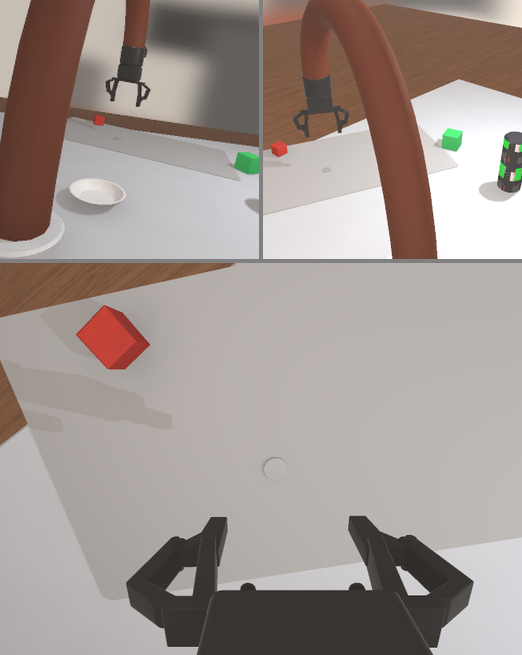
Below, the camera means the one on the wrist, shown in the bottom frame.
> How far does the cube at (x=113, y=338) lie from the point of view of this shot? Answer in cm. Roughly is fine. Don't use digits.
Nineteen centimetres.
> Please estimate how far the point at (x=462, y=410) lies from the point at (x=276, y=267). Answer in cm. Roughly is fine. Don't use digits.
Nineteen centimetres.
> What depth would a depth sensor at the camera report for the point at (x=84, y=432)? Answer in cm. Roughly is fine. Don't use digits.
Twenty-four centimetres.
> how far away is the point at (x=462, y=410) from the camera in this shot
Answer in cm. Roughly is fine. Don't use digits.
Twenty-four centimetres.
> Depth reading at the point at (x=11, y=427)? Answer in cm. Roughly is fine. Don't use digits.
Ninety-four centimetres.
